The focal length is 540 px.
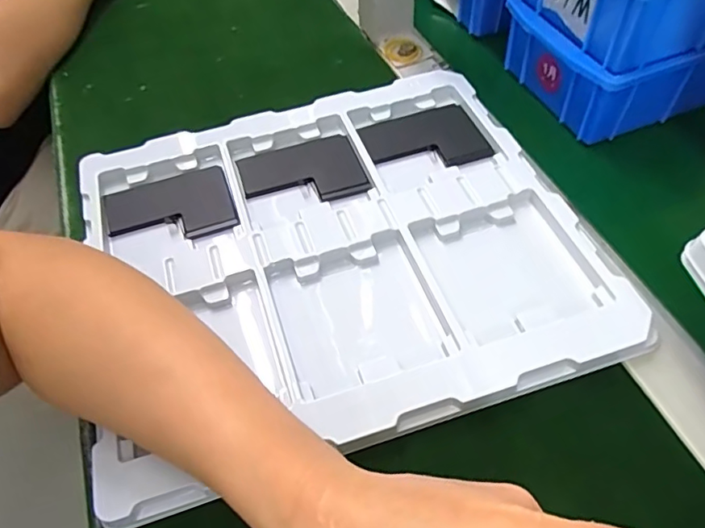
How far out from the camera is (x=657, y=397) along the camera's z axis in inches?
11.87

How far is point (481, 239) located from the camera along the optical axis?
36.7cm

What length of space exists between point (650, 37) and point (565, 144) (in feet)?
0.554

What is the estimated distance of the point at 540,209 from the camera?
37.6 centimetres

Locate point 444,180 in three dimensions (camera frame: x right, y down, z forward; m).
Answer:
(0.066, -0.061, 0.392)

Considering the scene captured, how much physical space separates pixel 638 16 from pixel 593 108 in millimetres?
71

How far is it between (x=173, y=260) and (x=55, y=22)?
313 mm

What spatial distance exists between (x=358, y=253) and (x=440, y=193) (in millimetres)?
76

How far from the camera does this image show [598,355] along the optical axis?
30.2 cm

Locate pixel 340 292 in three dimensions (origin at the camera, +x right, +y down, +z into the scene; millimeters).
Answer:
(-8, 18, 348)

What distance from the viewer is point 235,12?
0.545 metres

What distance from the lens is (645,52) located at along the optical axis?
363 millimetres

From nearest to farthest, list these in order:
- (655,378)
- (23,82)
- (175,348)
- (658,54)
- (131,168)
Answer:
(175,348) → (655,378) → (658,54) → (131,168) → (23,82)

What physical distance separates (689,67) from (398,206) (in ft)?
0.747

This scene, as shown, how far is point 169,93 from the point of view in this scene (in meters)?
0.482

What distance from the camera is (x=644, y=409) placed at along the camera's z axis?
0.301 metres

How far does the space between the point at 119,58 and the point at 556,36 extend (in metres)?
0.383

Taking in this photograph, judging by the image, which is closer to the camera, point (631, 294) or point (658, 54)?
point (631, 294)

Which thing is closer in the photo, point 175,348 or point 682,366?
point 175,348

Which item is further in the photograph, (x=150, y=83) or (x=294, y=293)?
(x=150, y=83)

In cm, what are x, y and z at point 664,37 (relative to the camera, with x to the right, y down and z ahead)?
(20.3, -14.8, 35.9)

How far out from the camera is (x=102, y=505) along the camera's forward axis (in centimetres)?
25.9

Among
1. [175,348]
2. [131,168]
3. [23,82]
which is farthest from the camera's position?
[23,82]
